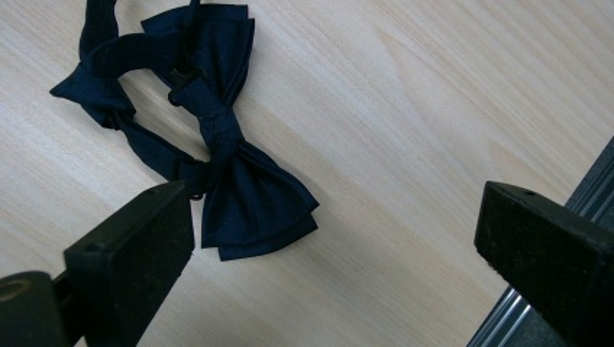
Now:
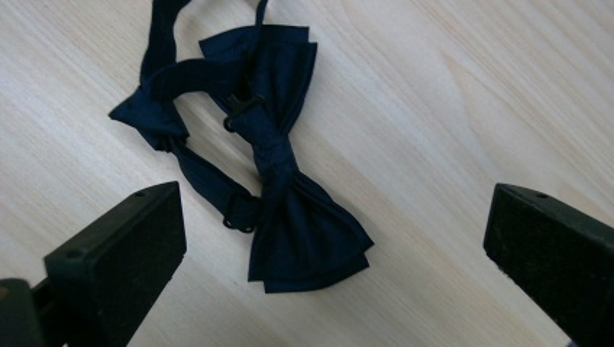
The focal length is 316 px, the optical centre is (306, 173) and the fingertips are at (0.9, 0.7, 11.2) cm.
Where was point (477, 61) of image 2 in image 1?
[408, 34]
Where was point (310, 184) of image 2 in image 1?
[256, 152]
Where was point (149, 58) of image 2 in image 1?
[88, 35]
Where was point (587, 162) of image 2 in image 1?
[512, 123]
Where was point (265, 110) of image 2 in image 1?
[207, 82]
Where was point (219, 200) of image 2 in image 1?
[166, 169]
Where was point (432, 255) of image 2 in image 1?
[377, 215]
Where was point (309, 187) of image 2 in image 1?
[255, 155]
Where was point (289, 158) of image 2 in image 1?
[232, 126]
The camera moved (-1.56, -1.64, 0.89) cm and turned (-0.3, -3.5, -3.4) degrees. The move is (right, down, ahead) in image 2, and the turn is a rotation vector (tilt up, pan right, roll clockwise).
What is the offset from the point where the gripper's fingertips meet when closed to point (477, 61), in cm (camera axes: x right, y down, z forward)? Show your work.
In image 1: (408, 34)
Lens distortion: small
Without the rotation = (408, 34) rotated by (0.3, 3.5, 3.4) degrees = (438, 36)
Disparity in x = 438 − 477 = -39 px
Pixels from centre = 438 − 306 = 132 px
Depth = (focal length × move right − pixels from centre × move ahead) ÷ disparity = (316 × (-1.56) − 132 × 0.89) ÷ (-39) = (-492.96 − 117.48) ÷ (-39) = -610.44 ÷ (-39) = 15.7 cm
Right of the camera = (x − centre x) × depth ÷ focal length = (477 − 306) × 15.7 ÷ 316 = 8.5 cm
Down from the camera = (y − centre y) × depth ÷ focal length = (61 − 173) × 15.7 ÷ 316 = -5.6 cm
From the fingertips = (right, down, depth) − fingertips = (8.5, -5.6, 15.7) − (0.9, 0.7, 11.2) = (7.6, -6.3, 4.5) cm
Between the fingers? no
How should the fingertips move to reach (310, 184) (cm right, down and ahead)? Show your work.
In image 1: (256, 152)
Lens distortion: small
Without the rotation = (256, 152) rotated by (0.3, 3.5, 3.4) degrees = (277, 148)
Disparity in y = 148 − 184 = -36 px
Pixels from centre = 148 − 173 = -25 px
Depth = (focal length × move down − pixels from centre × move ahead) ÷ disparity = (316 × (-1.64) − (-25) × 0.89) ÷ (-36) = (-518.24 − (-22.25)) ÷ (-36) = -495.99 ÷ (-36) = 13.8 cm
Right of the camera = (x − centre x) × depth ÷ focal length = (310 − 306) × 13.8 ÷ 316 = 0.2 cm
Down from the camera = (y − centre y) × depth ÷ focal length = (184 − 173) × 13.8 ÷ 316 = 0.5 cm
From the fingertips = (right, down, depth) − fingertips = (0.2, 0.5, 13.8) − (0.9, 0.7, 11.2) = (-0.7, -0.2, 2.6) cm
Between the fingers? no
